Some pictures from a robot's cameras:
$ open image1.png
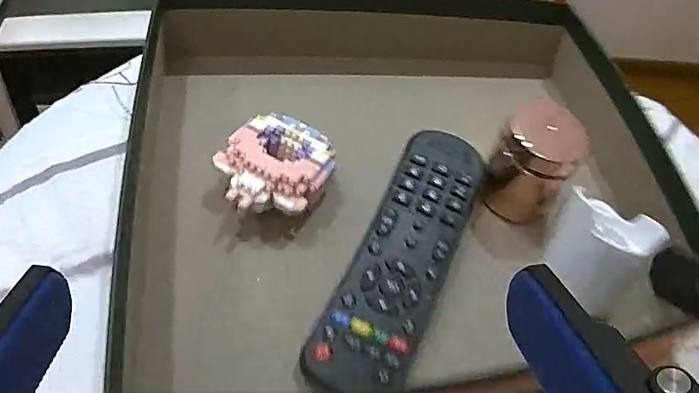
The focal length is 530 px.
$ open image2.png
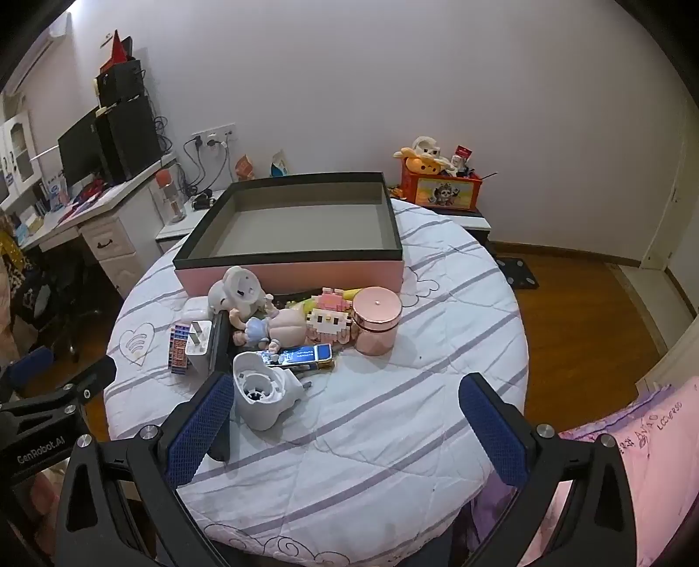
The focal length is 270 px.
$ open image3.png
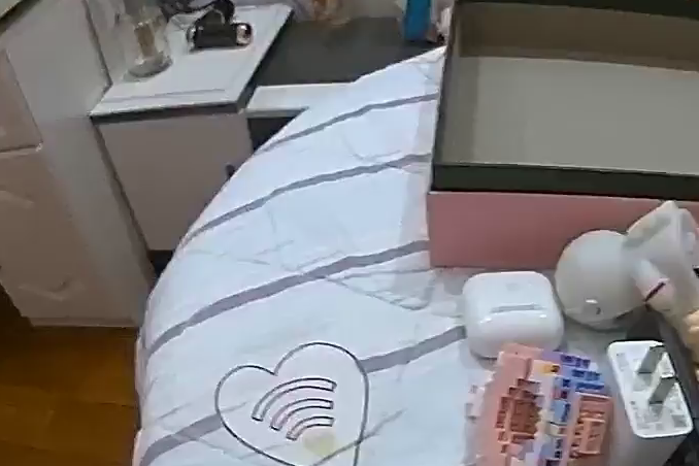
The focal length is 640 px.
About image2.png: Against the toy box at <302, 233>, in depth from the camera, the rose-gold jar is closer.
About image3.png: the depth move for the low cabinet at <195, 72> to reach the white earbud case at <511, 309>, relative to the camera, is closer
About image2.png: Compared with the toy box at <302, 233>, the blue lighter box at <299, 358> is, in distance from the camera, closer.
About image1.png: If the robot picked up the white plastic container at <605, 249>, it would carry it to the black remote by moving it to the left in the frame.
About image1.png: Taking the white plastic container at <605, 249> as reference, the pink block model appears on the left side in the photo.
